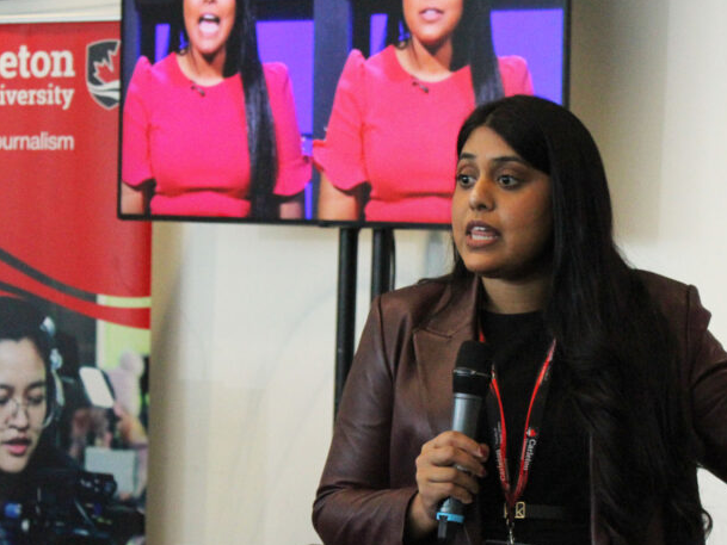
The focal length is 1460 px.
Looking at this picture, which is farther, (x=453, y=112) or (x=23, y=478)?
(x=23, y=478)

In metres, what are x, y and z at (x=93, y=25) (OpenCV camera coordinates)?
(-0.95, -0.87, 5.14)

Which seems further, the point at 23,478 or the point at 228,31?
the point at 23,478

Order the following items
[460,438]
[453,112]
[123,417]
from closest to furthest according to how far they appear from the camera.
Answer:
[460,438] < [453,112] < [123,417]

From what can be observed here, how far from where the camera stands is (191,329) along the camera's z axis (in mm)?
5332

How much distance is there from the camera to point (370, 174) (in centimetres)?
407

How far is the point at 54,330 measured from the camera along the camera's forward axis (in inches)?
204

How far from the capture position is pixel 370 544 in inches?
71.1

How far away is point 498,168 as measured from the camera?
1.84 meters

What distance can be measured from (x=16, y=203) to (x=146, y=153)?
929 mm

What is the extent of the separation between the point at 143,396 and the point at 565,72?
2.07 metres

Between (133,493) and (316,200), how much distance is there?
4.78 ft

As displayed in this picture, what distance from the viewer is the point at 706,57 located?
397 cm

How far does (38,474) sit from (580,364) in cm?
370

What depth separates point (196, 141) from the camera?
443 centimetres

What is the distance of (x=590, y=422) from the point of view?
69.1 inches

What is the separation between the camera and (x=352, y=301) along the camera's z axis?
4.39 m

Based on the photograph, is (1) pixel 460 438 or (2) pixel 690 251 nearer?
(1) pixel 460 438

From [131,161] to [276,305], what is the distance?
2.63 ft

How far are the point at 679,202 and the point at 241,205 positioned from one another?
50.5 inches

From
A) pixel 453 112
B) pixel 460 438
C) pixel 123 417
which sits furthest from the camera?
pixel 123 417

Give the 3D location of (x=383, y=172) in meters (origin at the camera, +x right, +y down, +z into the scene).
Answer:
(0.06, -0.28, 4.04)

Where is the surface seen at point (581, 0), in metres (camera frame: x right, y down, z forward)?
(0.63, -0.78, 4.21)
